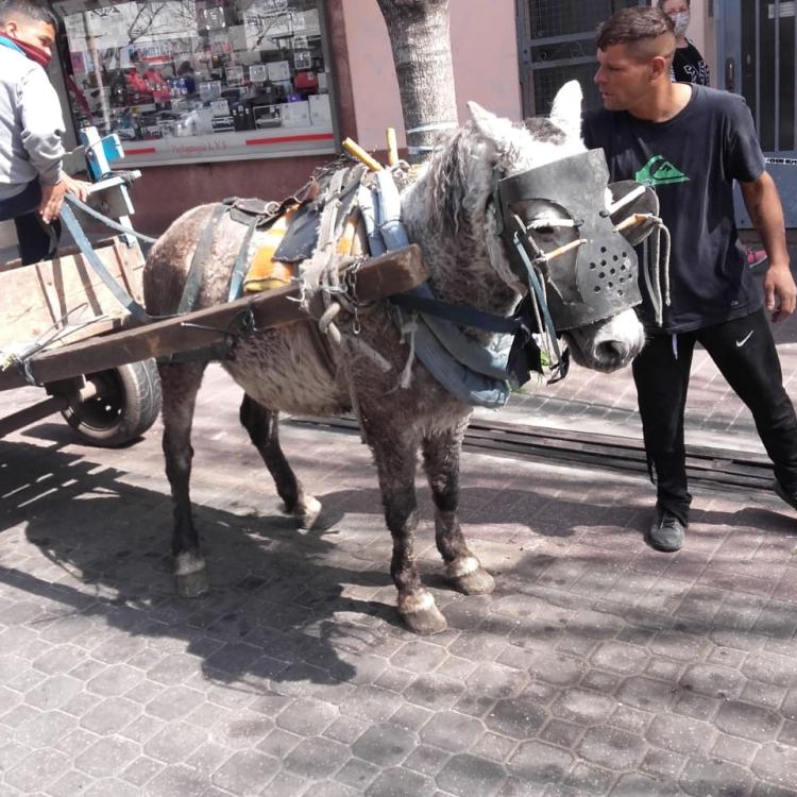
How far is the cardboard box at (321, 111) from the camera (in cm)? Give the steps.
Edge pixels: (319, 94), (319, 125)
Real size ≈ 35.0 cm
Apparent size = 125 − 94 = 31 px
Focal length ≈ 960 px
Distance from the camera = focal length × real size ÷ apparent size = 960 × 35.0 ÷ 31 = 1083.9 cm
